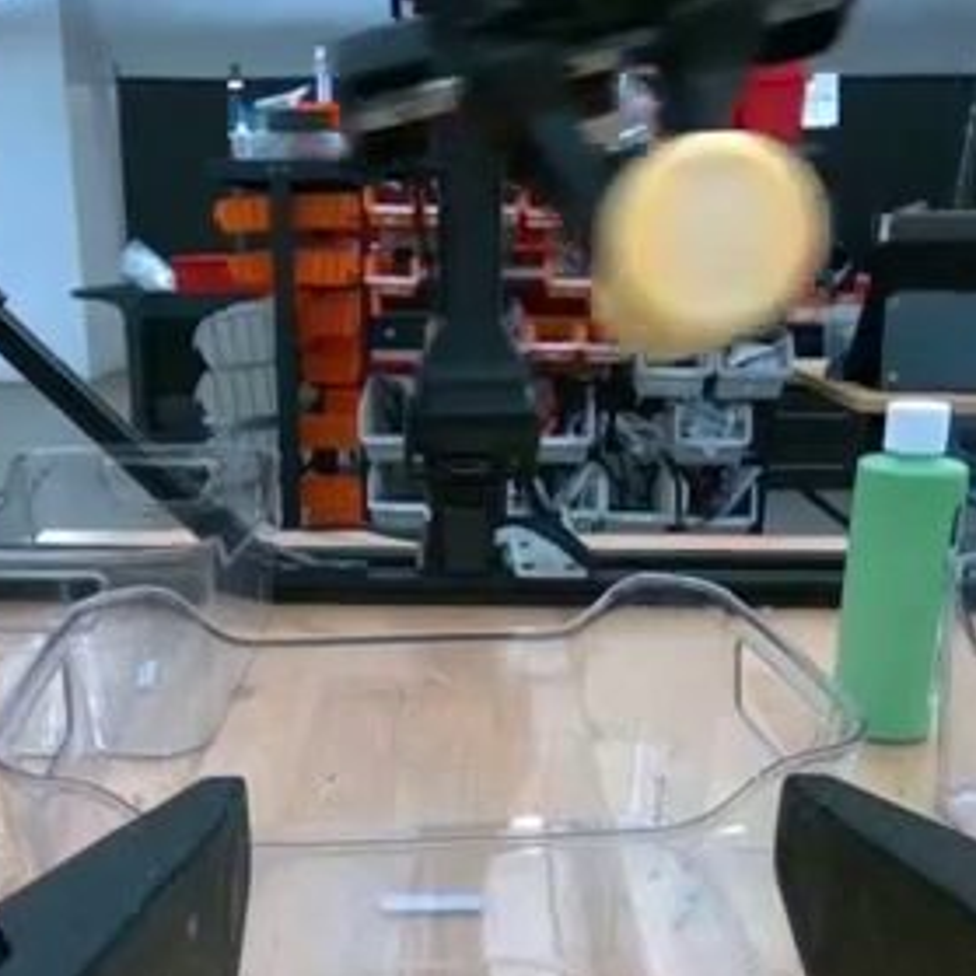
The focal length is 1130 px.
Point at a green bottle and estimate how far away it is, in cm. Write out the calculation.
Pixel: (897, 568)
Endpoints: (877, 739), (922, 403)
Size in the image = sqrt((922 - 877)**2 + (739 - 403)**2) = 339 px
Actual size ~ 16.4 cm
Depth = focal length * actual size / size in the image = 1130 * 16.4 / 339 = 54.7 cm
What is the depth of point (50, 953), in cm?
6.9
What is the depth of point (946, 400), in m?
2.186
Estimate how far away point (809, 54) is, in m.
0.403
